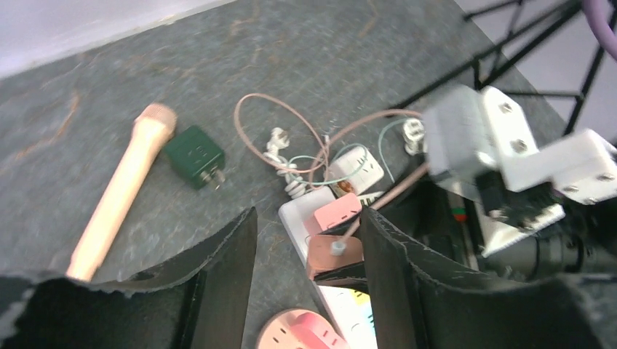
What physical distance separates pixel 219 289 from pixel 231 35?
1.772ft

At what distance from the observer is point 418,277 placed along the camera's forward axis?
0.072 metres

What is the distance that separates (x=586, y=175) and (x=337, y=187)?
0.364 metres

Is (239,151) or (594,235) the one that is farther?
(239,151)

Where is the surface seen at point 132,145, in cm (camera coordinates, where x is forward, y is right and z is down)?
(39.8, -23.1, -3.9)

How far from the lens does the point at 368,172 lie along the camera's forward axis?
17.35 inches

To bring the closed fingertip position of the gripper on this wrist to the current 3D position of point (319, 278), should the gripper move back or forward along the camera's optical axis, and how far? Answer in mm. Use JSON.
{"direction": "forward", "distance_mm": 91}

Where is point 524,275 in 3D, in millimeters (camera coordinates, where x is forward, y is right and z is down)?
(177, 120, 57)

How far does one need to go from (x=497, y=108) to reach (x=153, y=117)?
0.401 metres

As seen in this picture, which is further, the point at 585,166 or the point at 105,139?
the point at 105,139

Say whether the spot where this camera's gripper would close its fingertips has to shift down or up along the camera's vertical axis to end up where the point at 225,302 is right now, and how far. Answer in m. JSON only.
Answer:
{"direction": "down", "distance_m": 0.019}

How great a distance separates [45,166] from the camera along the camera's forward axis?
40.0 cm

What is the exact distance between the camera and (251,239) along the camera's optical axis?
12.9 centimetres

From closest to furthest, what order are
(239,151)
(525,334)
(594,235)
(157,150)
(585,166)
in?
(525,334), (585,166), (594,235), (157,150), (239,151)

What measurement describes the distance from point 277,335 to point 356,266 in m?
0.211

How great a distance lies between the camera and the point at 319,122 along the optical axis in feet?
1.702

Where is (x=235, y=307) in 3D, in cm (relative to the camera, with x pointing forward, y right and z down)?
(10.3, -2.6, 4.3)

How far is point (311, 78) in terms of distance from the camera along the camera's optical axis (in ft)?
1.791

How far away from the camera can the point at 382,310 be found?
103mm

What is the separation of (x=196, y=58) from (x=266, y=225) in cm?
29.4

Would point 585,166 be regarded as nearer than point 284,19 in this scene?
Yes

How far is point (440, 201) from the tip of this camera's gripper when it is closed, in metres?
0.079

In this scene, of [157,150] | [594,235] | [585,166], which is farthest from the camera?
[157,150]

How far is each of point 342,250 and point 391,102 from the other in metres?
0.403

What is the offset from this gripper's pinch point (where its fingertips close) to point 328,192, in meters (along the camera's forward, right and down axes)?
(0.298, 0.023, 0.005)

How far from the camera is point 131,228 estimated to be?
39.9 cm

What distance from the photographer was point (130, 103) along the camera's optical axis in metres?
0.454
